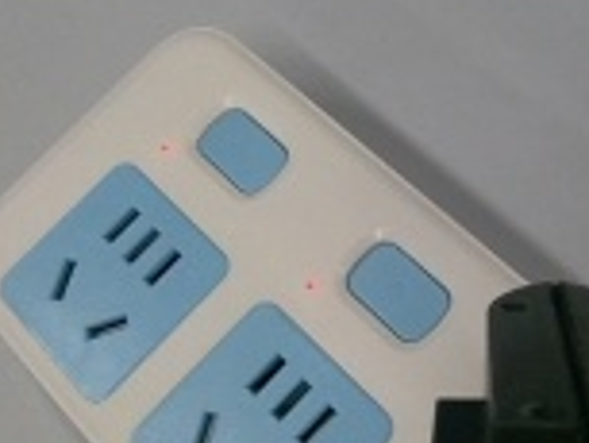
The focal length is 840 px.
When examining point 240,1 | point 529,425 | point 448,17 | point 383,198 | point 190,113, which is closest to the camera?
point 529,425

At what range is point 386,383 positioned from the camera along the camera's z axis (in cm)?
13.4

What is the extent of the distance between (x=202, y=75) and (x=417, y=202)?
0.173 ft

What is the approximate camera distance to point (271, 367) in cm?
14.3

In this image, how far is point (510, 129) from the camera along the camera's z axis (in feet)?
0.57

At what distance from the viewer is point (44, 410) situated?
0.19 meters

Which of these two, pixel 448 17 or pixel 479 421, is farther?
pixel 448 17

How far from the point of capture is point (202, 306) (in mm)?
152

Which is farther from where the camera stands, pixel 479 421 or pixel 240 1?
pixel 240 1

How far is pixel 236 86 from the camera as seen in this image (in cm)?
16.8

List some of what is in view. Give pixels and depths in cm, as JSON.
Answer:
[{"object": "power strip", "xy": [202, 348], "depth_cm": 14.9}, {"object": "small blue switch button", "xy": [398, 290], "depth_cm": 14.0}]

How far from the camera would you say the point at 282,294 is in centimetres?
14.7

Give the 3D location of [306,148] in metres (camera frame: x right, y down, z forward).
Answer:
(0.003, -0.013, 0.157)

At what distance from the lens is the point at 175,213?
16.1cm

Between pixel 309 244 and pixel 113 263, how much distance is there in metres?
0.04

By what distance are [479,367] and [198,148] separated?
69 mm

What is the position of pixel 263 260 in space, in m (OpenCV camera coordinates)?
(-0.005, 0.007, 0.151)
